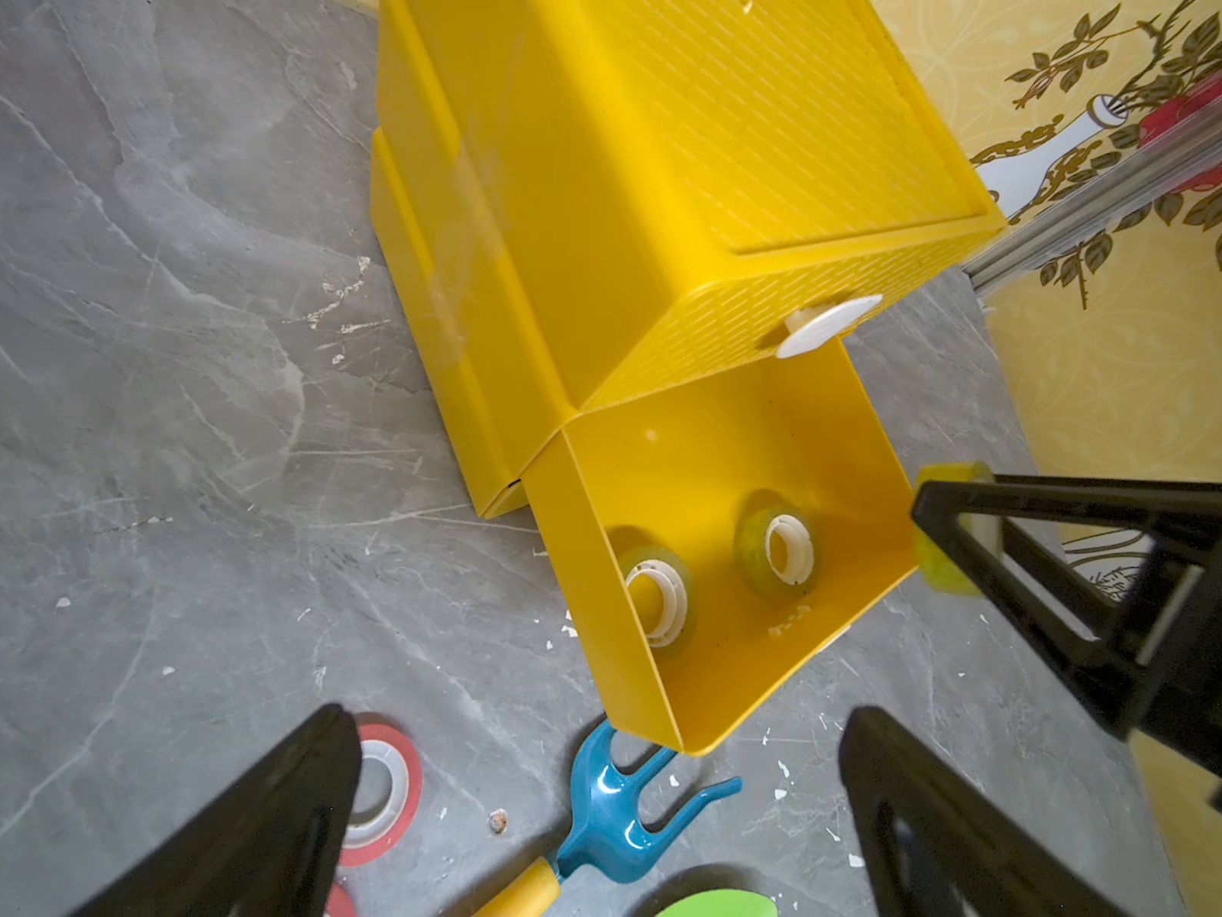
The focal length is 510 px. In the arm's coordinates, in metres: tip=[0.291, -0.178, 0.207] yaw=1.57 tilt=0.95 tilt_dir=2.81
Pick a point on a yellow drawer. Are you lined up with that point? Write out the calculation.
Yellow drawer: pixel (652, 469)
Where the gripper would land if lowered vertically: (427, 701)
Gap right in the image ~ 0.093 m
Gap up in the image ~ 0.108 m
Image right, in the arm's axes = (cos(yaw), sin(yaw)) = (cos(1.57), sin(1.57)) = (0.001, 1.000)
Image up, in the arm's axes = (-sin(yaw), cos(yaw)) = (-1.000, 0.001)
Move = gap right * image right + gap up * image up = 0.093 * (0.001, 1.000) + 0.108 * (-1.000, 0.001) = (-0.108, 0.093) m
Target = tip + move = (0.291, -0.178) + (-0.108, 0.093) = (0.183, -0.085) m
Distance to move = sqrt((-0.108)**2 + 0.093**2) = 0.143 m
Lined up (within 0.02 m)? 0.143 >= 0.02, so no
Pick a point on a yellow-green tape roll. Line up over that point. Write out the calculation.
Yellow-green tape roll: pixel (647, 562)
Where the gripper would land if lowered vertically: (427, 701)
Gap right in the image ~ 0.081 m
Gap up in the image ~ 0.058 m
Image right, in the arm's axes = (cos(yaw), sin(yaw)) = (cos(1.57), sin(1.57)) = (0.001, 1.000)
Image up, in the arm's axes = (-sin(yaw), cos(yaw)) = (-1.000, 0.001)
Move = gap right * image right + gap up * image up = 0.081 * (0.001, 1.000) + 0.058 * (-1.000, 0.001) = (-0.058, 0.081) m
Target = tip + move = (0.291, -0.178) + (-0.058, 0.081) = (0.233, -0.097) m
Distance to move = sqrt((-0.058)**2 + 0.081**2) = 0.100 m
Lined up to begin with (within 0.02 m)? 0.100 >= 0.02, so no
